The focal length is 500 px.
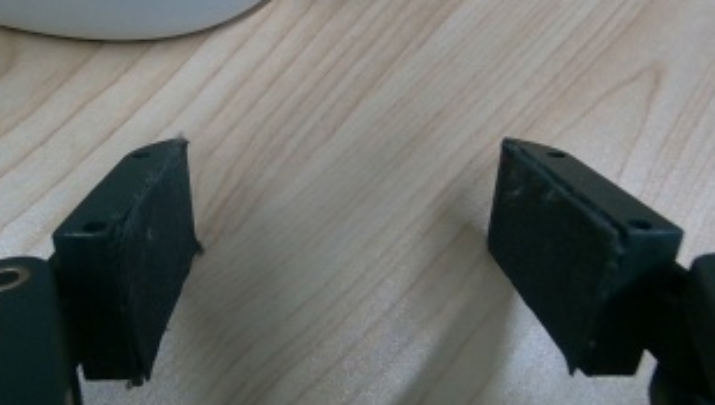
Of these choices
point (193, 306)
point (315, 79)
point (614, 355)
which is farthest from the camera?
point (315, 79)

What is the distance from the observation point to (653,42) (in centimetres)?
14.2

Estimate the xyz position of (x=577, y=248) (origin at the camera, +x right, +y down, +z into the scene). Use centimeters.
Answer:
(3.1, 0.7, 7.5)

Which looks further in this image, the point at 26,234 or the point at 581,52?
the point at 581,52

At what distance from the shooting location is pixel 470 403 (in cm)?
9.8

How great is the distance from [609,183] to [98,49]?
0.12 m

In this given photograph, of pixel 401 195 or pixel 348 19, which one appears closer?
pixel 401 195

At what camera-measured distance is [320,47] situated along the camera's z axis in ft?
0.43

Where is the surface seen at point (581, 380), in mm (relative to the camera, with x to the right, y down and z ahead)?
(43, 34, 102)

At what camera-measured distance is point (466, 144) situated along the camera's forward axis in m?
0.12

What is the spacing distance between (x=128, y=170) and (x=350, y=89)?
63 mm

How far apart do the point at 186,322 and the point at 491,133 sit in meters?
0.08

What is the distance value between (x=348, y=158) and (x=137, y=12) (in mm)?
61

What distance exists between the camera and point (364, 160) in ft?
0.39

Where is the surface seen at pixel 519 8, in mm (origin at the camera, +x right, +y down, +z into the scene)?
(45, -54, 143)

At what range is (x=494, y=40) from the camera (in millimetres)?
137

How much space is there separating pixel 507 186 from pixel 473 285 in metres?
0.03

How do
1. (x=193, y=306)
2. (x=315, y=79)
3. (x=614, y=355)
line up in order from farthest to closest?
1. (x=315, y=79)
2. (x=193, y=306)
3. (x=614, y=355)

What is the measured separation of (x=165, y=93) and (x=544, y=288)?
0.311ft

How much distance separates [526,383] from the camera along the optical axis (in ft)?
0.33

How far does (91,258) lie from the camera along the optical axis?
0.06 meters

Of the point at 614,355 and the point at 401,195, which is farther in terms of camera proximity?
the point at 401,195

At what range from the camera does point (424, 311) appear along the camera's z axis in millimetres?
105
